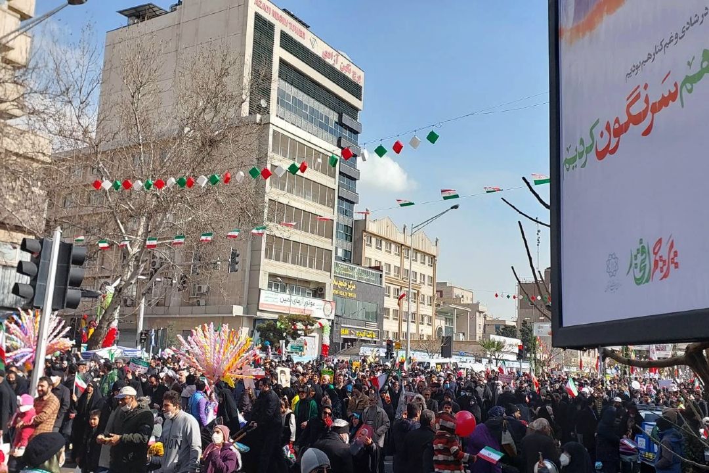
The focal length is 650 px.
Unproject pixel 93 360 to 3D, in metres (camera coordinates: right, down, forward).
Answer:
(-8.22, 3.90, 20.55)

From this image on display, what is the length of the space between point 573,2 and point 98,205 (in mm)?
23514

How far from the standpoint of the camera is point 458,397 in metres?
16.2

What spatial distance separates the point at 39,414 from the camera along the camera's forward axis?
27.4ft

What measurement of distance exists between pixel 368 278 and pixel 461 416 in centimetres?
6088

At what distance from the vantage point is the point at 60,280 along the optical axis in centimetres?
878

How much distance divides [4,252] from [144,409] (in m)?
21.9

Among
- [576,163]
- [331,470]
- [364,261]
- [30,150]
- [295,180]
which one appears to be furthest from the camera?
[364,261]

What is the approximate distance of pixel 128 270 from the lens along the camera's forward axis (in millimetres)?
24172

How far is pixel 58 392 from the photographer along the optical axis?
13227 mm

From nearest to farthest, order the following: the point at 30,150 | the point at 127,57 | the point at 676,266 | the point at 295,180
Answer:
the point at 676,266 → the point at 30,150 → the point at 127,57 → the point at 295,180

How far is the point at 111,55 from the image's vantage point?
48.2 m

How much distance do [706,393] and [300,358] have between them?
111 feet

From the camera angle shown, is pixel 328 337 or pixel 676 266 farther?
pixel 328 337

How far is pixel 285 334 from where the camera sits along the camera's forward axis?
44719mm

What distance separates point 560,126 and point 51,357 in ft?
73.0

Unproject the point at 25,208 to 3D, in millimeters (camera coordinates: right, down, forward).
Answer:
(-9895, -839, 19594)

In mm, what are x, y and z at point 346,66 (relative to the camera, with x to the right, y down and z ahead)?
(-740, -16700, 63906)

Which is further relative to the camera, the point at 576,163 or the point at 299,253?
the point at 299,253

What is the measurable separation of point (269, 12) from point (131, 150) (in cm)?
3235

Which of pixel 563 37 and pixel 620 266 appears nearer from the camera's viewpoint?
pixel 620 266

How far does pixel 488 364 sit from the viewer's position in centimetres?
4188

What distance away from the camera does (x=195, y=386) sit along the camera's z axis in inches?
517
